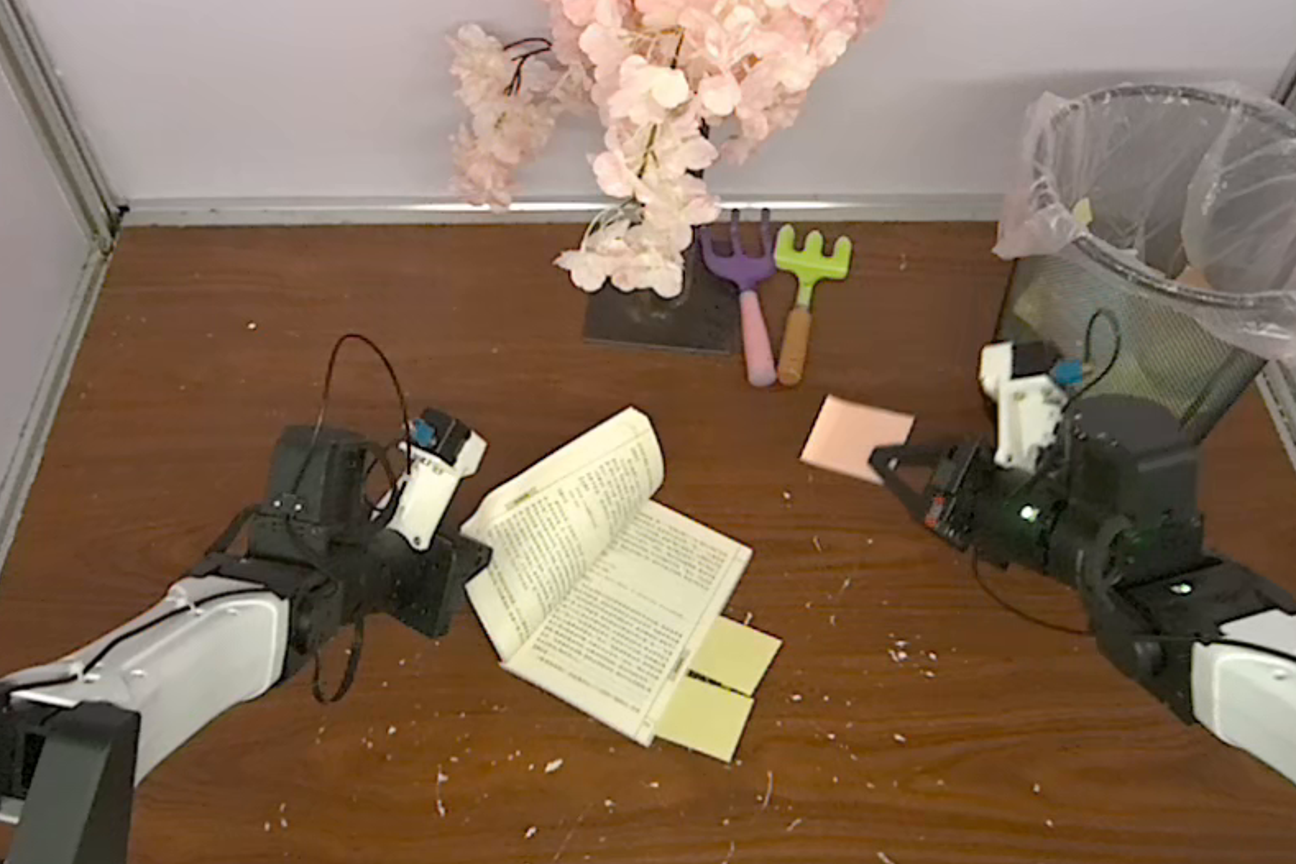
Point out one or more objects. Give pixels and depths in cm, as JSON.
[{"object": "green rake wooden handle", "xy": [808, 261], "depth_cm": 117.8}, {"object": "purple fork pink handle", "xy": [741, 266], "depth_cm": 118.4}, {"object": "clear plastic bin liner", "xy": [1222, 207], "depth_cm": 95.7}]
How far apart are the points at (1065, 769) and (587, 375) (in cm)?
50.8
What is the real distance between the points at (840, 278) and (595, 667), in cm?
47.0
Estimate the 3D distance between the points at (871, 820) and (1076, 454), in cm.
34.4
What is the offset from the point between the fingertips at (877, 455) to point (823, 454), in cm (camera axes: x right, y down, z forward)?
-3.2, 0.3, 3.4
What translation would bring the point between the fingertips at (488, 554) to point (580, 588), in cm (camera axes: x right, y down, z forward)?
7.1, 3.5, 3.6
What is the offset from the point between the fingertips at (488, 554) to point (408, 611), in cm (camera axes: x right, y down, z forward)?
-4.8, 2.3, -8.8
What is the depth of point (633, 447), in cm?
94.6
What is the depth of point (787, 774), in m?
0.869
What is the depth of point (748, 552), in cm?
97.8
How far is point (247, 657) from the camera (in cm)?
62.6
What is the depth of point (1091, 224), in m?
1.042
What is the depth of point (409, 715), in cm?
90.1
